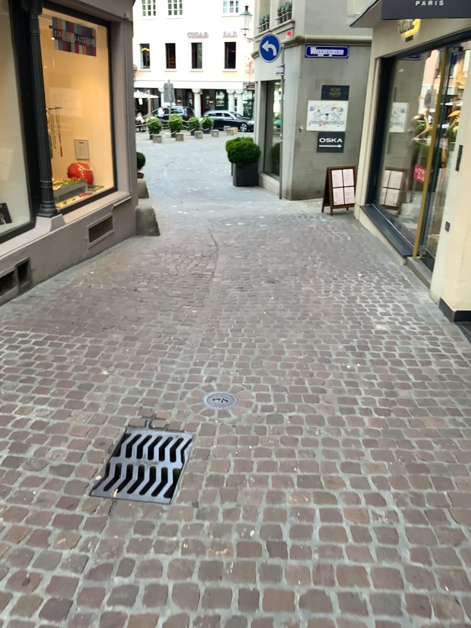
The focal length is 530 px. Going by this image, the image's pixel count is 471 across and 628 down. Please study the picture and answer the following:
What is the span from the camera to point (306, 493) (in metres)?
2.28

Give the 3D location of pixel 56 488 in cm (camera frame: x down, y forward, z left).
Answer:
(79, 230, 78)

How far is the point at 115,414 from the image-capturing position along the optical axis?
2.91 meters

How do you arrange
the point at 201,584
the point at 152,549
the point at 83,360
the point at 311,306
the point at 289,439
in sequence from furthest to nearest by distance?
1. the point at 311,306
2. the point at 83,360
3. the point at 289,439
4. the point at 152,549
5. the point at 201,584

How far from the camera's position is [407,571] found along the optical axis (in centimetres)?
187

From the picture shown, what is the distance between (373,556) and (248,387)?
1433 mm

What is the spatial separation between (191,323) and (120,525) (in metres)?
2.27

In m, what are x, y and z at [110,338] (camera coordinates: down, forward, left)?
(0.23, 3.89, 0.92)

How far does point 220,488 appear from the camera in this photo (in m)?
2.33

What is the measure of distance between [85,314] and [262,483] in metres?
2.54

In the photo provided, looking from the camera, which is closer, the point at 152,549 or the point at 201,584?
the point at 201,584

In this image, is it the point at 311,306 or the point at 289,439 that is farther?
the point at 311,306

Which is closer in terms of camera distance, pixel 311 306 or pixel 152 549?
pixel 152 549

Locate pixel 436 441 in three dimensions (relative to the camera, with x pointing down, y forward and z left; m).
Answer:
(0.68, 2.65, -1.02)

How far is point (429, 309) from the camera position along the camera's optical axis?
464cm

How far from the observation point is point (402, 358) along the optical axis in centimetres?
365

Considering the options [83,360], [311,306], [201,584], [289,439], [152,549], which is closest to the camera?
[201,584]

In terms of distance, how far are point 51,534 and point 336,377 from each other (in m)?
1.95

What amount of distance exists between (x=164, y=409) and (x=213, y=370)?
1.86 ft

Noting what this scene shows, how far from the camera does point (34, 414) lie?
2840 millimetres

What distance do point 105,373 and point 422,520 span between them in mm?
2053

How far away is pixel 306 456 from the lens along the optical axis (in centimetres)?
254

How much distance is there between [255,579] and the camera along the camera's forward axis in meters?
1.85
